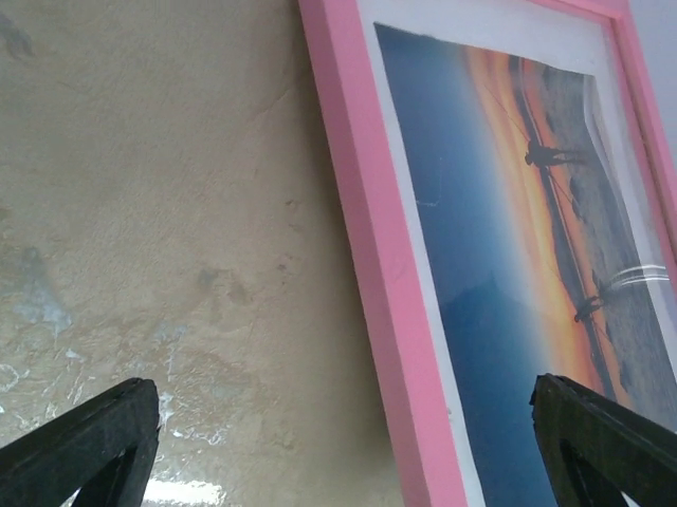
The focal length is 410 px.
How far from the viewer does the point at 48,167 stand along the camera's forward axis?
0.160 metres

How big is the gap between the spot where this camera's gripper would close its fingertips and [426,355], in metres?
0.099

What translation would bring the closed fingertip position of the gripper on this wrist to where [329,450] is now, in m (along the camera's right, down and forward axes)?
(-0.008, 0.092, 0.170)

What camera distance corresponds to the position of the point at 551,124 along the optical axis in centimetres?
33.0

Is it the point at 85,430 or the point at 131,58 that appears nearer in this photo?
the point at 85,430

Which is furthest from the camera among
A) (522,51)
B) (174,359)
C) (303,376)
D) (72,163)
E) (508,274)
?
(522,51)

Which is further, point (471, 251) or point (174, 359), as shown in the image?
point (471, 251)

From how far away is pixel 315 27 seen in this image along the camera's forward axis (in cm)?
19.3

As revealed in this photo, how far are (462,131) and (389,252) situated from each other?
139 mm

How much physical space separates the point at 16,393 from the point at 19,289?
41 mm

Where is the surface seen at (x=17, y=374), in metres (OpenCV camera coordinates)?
(-0.126, 0.047, 0.159)

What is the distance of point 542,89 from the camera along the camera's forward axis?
0.326m

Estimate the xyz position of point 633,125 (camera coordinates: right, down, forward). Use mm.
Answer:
(277, -123, 386)

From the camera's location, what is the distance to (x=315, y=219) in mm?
242

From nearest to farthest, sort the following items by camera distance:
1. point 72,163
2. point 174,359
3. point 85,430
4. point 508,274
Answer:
point 85,430 < point 72,163 < point 174,359 < point 508,274

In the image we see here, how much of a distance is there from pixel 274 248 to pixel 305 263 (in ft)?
0.073

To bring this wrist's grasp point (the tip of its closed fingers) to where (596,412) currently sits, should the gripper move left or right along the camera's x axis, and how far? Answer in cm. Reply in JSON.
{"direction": "right", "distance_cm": 4.3}

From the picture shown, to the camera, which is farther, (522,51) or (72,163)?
(522,51)

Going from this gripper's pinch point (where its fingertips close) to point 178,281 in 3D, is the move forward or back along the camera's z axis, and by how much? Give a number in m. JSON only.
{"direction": "forward", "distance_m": 0.100}

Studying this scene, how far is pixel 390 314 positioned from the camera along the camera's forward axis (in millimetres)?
178

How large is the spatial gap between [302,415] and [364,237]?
0.418ft

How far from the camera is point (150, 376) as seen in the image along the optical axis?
7.52 inches

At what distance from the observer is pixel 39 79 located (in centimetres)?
15.5

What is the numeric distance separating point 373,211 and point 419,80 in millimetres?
123

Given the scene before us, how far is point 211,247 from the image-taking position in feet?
0.668

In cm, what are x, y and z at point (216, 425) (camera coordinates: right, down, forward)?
(-6.4, 8.9, 21.4)

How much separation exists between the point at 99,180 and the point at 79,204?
13 mm
